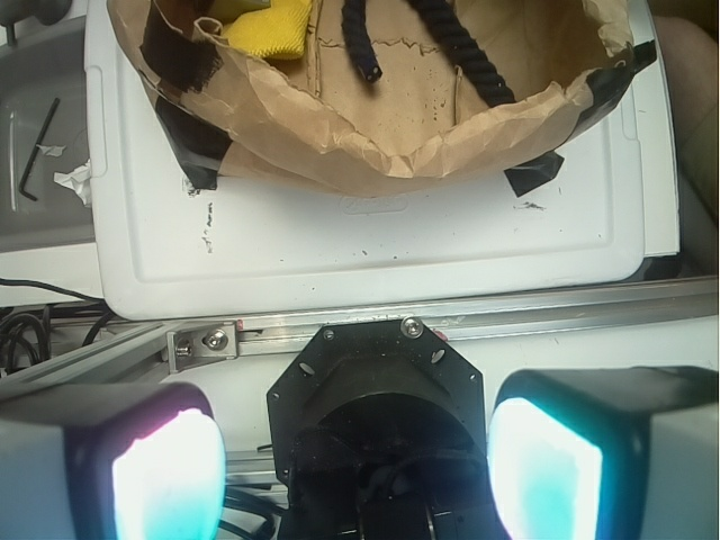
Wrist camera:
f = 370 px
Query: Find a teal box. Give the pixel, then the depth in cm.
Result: not in frame
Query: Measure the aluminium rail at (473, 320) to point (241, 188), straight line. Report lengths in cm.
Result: 20.6
